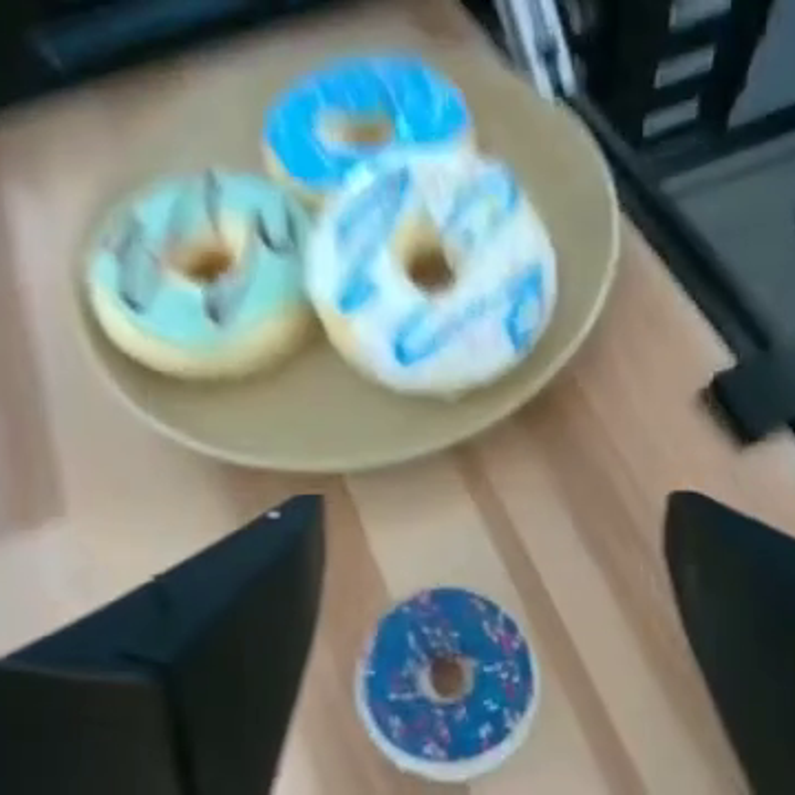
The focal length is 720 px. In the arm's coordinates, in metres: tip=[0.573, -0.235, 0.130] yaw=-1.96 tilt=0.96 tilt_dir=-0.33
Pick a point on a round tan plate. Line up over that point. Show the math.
Round tan plate: pixel (546, 332)
Spot straight below the gripper: (506, 686)
Error right in the picture ≈ 0.018 m
Error up in the picture ≈ 0.108 m
Picture right, in the arm's axes = (cos(yaw), sin(yaw)) = (cos(-1.96), sin(-1.96)) = (-0.379, -0.925)
Picture up, in the arm's axes = (-sin(yaw), cos(yaw)) = (0.925, -0.379)
Move = error right * picture right + error up * picture up = 0.018 * (-0.379, -0.925) + 0.108 * (0.925, -0.379) = (0.093, -0.058) m
Target = tip + move = (0.573, -0.235) + (0.093, -0.058) = (0.666, -0.293) m
Distance to move = sqrt(0.093^2 + (-0.058)^2) = 0.110 m
Lined up before moving (within 0.02 m)? 0.110 >= 0.02, so no
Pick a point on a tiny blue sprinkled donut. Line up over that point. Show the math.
Tiny blue sprinkled donut: pixel (447, 679)
Spot straight below the gripper: (506, 686)
Error right in the picture ≈ -0.016 m
Error up in the picture ≈ 0.002 m
Picture right, in the arm's axes = (cos(yaw), sin(yaw)) = (cos(-1.96), sin(-1.96)) = (-0.379, -0.925)
Picture up, in the arm's axes = (-sin(yaw), cos(yaw)) = (0.925, -0.379)
Move = error right * picture right + error up * picture up = -0.016 * (-0.379, -0.925) + 0.002 * (0.925, -0.379) = (0.008, 0.014) m
Target = tip + move = (0.573, -0.235) + (0.008, 0.014) = (0.581, -0.221) m
Distance to move = sqrt(0.008^2 + 0.014^2) = 0.016 m
Lined up before moving (within 0.02 m)? 0.016 < 0.02, so yes
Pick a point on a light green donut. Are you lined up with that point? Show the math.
Light green donut: pixel (199, 272)
Spot straight below the gripper: (506, 686)
Error right in the picture ≈ -0.103 m
Error up in the picture ≈ 0.139 m
Picture right, in the arm's axes = (cos(yaw), sin(yaw)) = (cos(-1.96), sin(-1.96)) = (-0.379, -0.925)
Picture up, in the arm's axes = (-sin(yaw), cos(yaw)) = (0.925, -0.379)
Move = error right * picture right + error up * picture up = -0.103 * (-0.379, -0.925) + 0.139 * (0.925, -0.379) = (0.168, 0.043) m
Target = tip + move = (0.573, -0.235) + (0.168, 0.043) = (0.741, -0.192) m
Distance to move = sqrt(0.168^2 + 0.043^2) = 0.173 m
Lined up (within 0.02 m)? 0.173 >= 0.02, so no
